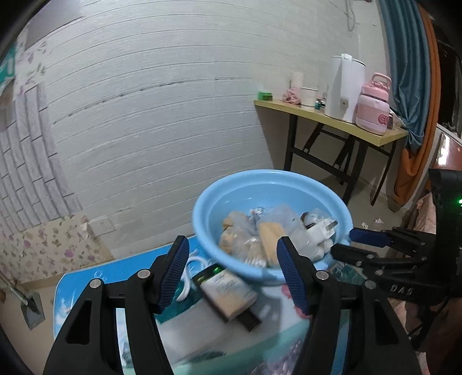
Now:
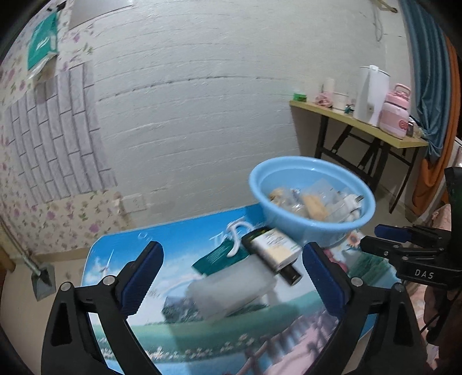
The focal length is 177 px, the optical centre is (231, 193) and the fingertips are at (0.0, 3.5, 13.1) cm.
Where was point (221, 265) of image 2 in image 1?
[172, 311]
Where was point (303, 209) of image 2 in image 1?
[259, 246]
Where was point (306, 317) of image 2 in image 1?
[269, 364]
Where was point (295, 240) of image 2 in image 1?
[250, 283]
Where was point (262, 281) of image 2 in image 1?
[215, 332]
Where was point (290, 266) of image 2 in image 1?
[246, 311]
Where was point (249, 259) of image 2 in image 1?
[200, 306]
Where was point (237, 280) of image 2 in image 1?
[189, 330]
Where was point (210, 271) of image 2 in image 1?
[162, 318]
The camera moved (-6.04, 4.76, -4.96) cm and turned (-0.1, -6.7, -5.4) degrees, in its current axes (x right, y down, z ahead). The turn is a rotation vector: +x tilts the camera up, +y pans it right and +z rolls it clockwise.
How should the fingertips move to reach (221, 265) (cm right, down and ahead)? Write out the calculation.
Match in image 1: (172, 311)
Lens distortion: too large to triangulate
Depth by eye ≈ 26.5 cm
Right of the camera ≈ -1.7 cm
Down from the camera ≈ 11.5 cm
Offset = (right, down, depth) - fingertips = (-1.7, 11.5, 26.5) - (0.0, 3.5, 13.1) = (-1.7, 8.0, 13.4) cm
Between the fingers? no
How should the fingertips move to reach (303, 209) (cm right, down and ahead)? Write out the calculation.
Match in image 1: (259, 246)
Lens distortion: small
With the camera's turn undone = (259, 246) rotated by (0.1, 6.7, 5.4) degrees = (275, 250)
Disparity in y = 250 - 209 = 41 px
Pixels from centre = 250 - 193 = 57 px
Depth = (focal length · move down - pixels from centre · move ahead) / disparity = (177 · 4.76 - 57 · (-4.96)) / 41 = (842.52 - (-282.72)) / 41 = 1125.24 / 41 = 27.4 cm
Right of the camera ≈ 11.8 cm
Down from the camera ≈ 2.8 cm
Offset = (right, down, depth) - fingertips = (11.8, 2.8, 27.4) - (0.0, 3.5, 13.1) = (11.8, -0.7, 14.3) cm
Between the fingers? no
